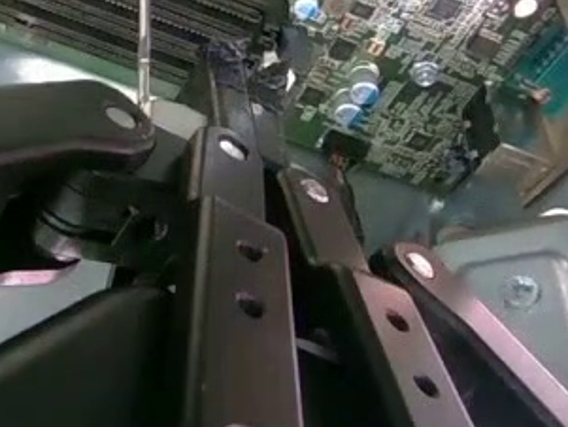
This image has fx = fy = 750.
distance camera to the surface at (393, 369): 8.6 centimetres
camera range to the surface at (478, 376): 10.8 centimetres
the surface at (359, 74) depth estimate: 21.4 centimetres
the surface at (478, 376) to the surface at (393, 369) dist: 2.7 centimetres
